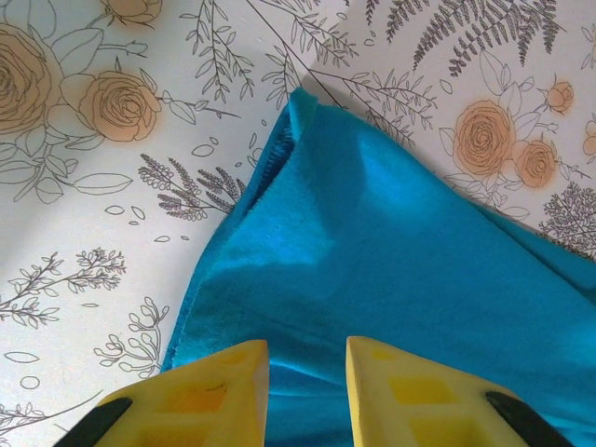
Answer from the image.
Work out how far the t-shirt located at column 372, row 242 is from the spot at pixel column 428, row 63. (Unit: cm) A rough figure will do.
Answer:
9 centimetres
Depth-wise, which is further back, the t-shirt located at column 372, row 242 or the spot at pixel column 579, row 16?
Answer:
the spot at pixel column 579, row 16
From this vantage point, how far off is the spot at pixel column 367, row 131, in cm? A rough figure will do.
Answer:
15 centimetres
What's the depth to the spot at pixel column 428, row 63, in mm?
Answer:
176 millimetres
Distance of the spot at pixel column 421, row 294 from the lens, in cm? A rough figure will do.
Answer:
18 centimetres
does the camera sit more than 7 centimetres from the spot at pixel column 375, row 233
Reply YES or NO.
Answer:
YES
